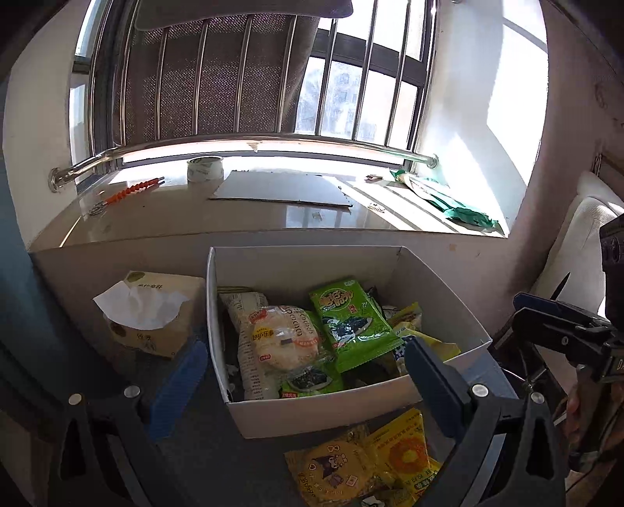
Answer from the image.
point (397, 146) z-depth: 0.794 m
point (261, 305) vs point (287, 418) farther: point (261, 305)
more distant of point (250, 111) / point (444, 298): point (250, 111)
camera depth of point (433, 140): 0.765 m
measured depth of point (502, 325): 1.004 m
